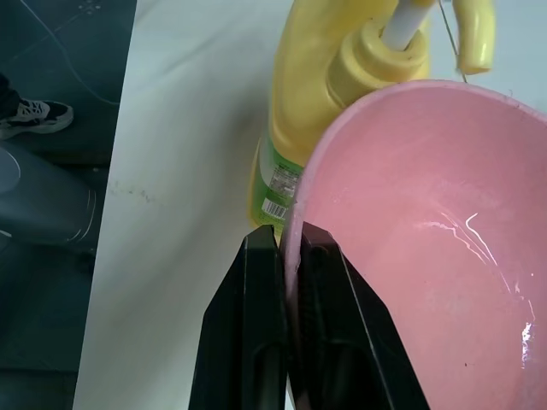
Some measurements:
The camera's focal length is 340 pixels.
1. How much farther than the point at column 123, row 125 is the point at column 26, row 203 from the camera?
I'd say 2.7in.
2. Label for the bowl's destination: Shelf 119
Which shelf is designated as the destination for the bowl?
Shelf 119
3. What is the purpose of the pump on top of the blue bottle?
The bottle is yellow, not blue.
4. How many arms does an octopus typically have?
An octopus typically has eight arms.
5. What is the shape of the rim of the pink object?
Rounded and curved
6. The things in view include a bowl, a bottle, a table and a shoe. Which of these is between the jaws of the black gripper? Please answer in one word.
Bowl
